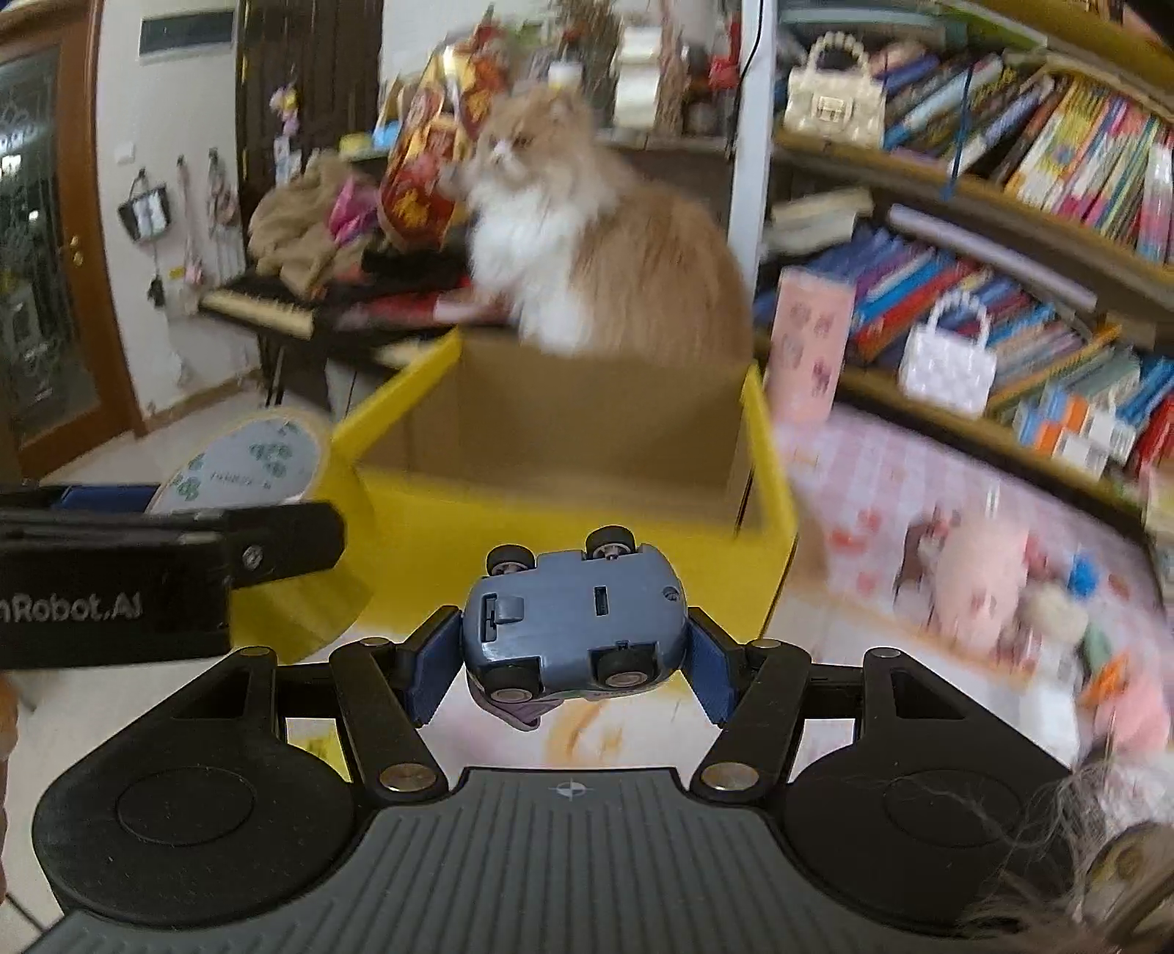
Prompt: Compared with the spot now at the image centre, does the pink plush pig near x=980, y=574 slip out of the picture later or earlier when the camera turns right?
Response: later

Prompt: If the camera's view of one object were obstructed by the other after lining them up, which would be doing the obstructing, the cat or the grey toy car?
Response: the grey toy car

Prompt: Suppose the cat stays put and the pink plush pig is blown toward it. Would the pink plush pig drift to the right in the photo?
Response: no

